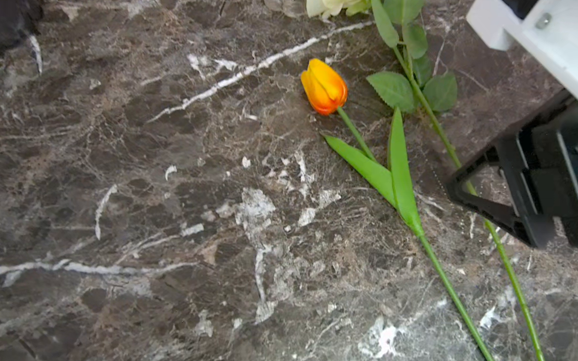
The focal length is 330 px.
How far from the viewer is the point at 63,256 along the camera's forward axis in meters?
0.276

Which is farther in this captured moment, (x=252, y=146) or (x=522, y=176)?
(x=252, y=146)

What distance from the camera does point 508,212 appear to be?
0.631 feet

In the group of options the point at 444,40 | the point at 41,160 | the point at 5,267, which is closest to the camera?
the point at 5,267

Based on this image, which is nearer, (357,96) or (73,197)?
(73,197)

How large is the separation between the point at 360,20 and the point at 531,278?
11.34 inches

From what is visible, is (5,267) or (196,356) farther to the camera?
(5,267)

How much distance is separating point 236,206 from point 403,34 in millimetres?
217

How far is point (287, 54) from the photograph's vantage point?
0.335 metres

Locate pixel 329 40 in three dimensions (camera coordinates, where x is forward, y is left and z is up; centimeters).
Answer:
(34.1, -4.3, 13.1)

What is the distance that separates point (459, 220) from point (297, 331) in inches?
6.62

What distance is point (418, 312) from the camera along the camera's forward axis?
10.13 inches

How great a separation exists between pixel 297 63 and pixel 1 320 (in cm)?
29.9

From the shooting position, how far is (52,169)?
29.8 centimetres

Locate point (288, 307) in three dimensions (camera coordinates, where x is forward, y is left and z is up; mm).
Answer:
(261, -1, -95)

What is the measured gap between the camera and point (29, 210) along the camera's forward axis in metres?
0.288

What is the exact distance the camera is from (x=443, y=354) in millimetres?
246

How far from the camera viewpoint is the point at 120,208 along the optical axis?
288mm

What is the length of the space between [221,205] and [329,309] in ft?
0.392

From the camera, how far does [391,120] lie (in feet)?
1.027

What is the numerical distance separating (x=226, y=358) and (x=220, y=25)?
28.1 cm

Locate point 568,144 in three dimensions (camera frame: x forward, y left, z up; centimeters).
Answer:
(14.7, -13.9, 1.7)

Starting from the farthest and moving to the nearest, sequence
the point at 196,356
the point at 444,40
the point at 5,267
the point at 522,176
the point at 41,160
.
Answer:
the point at 444,40 → the point at 41,160 → the point at 5,267 → the point at 196,356 → the point at 522,176
